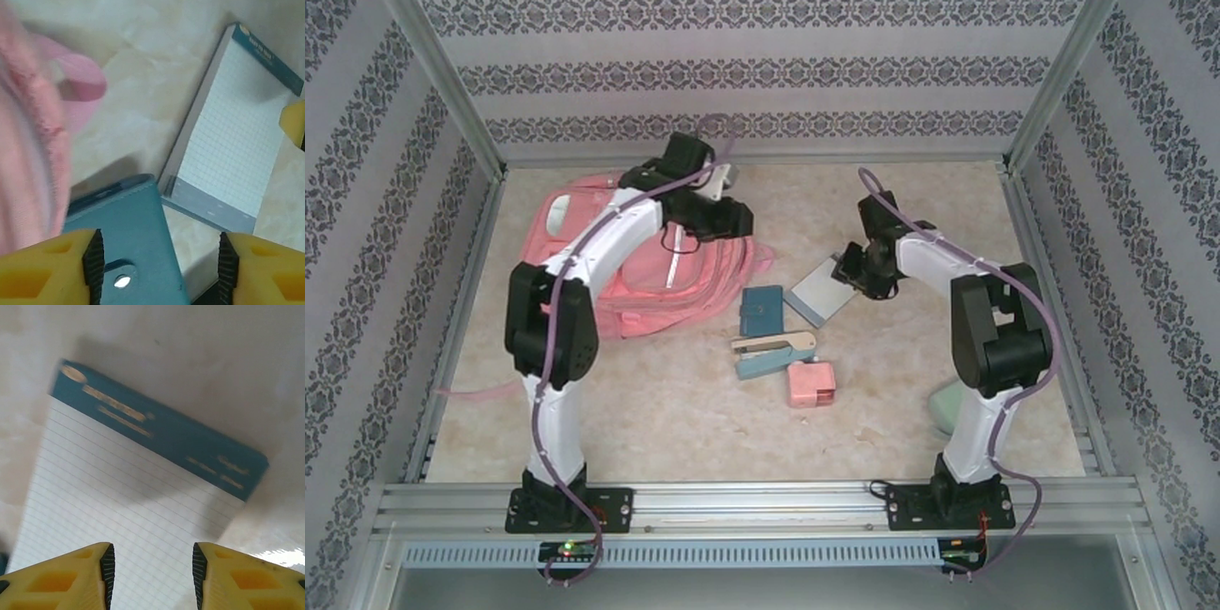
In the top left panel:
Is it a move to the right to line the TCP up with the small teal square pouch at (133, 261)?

nope

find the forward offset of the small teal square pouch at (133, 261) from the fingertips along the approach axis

0.104 metres

